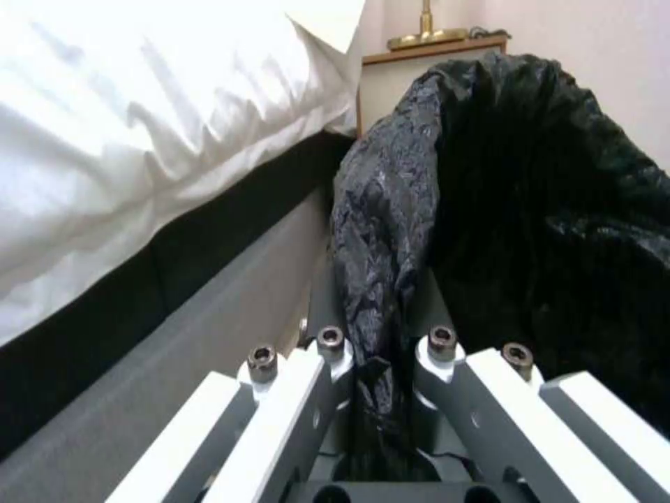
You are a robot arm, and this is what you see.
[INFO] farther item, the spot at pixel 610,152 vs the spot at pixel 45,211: spot at pixel 45,211
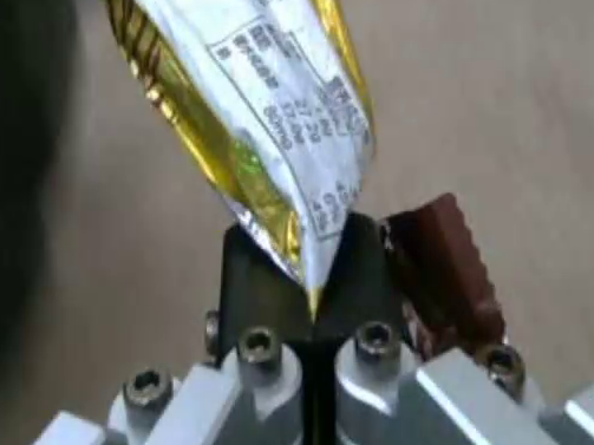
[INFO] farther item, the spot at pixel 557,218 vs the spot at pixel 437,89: spot at pixel 437,89
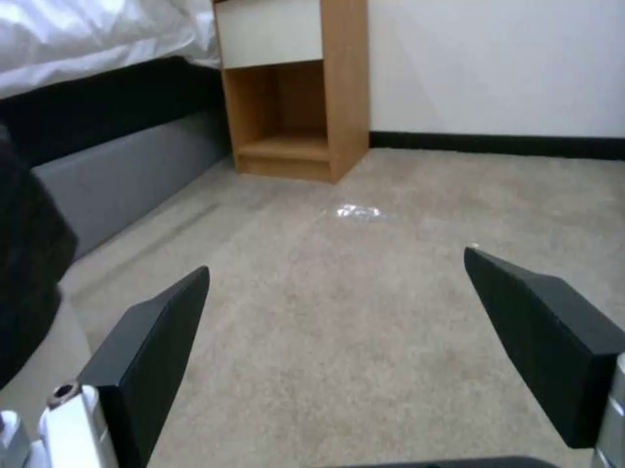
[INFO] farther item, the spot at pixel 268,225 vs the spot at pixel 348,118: spot at pixel 348,118
